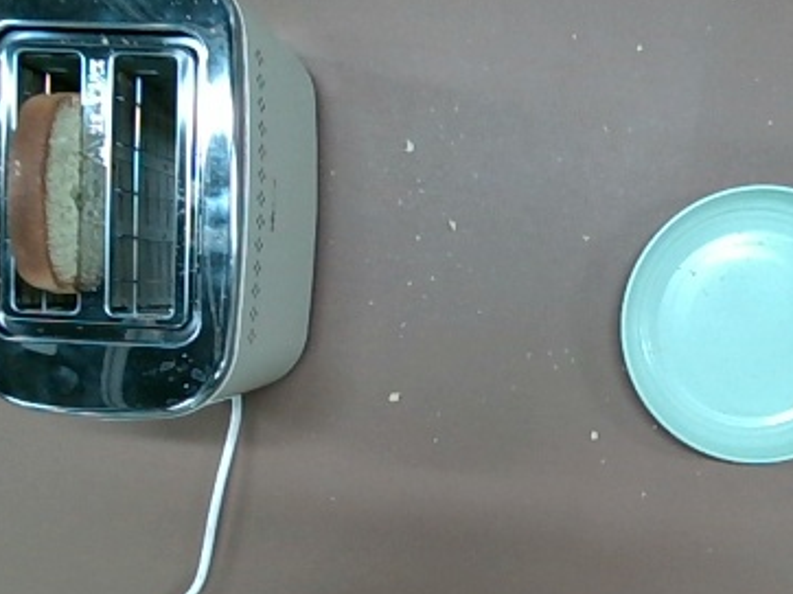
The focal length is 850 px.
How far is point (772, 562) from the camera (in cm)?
63.4
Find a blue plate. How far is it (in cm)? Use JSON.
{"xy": [761, 305], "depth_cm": 61.4}
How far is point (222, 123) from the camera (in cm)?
44.4
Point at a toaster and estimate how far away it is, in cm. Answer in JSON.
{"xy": [200, 172], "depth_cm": 44.6}
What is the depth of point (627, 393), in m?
0.628
